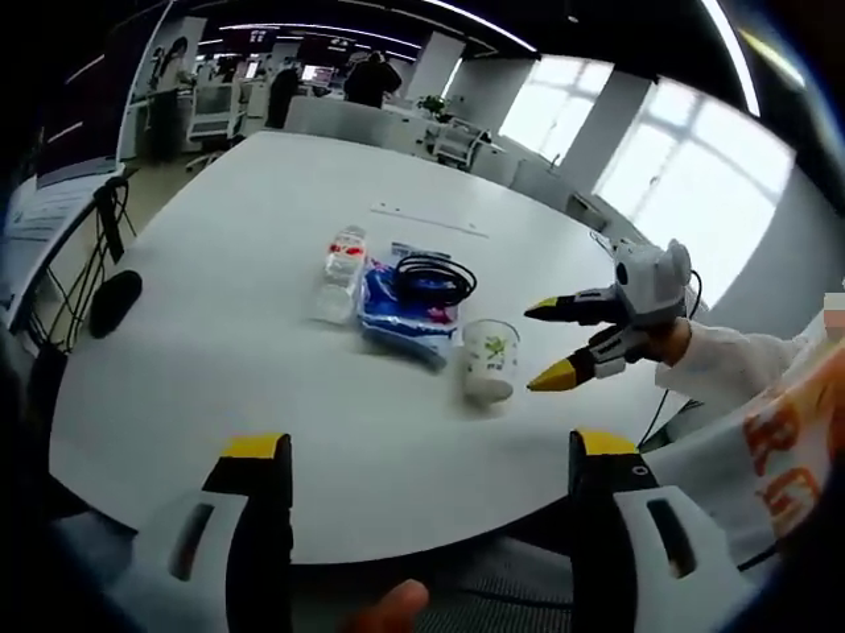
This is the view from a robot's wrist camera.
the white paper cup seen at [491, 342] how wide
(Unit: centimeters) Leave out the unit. 5.7
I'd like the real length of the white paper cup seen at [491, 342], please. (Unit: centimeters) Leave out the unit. 9.6
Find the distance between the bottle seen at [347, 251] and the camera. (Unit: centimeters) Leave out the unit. 32.7
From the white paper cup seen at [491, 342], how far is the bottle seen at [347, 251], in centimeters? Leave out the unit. 20.3
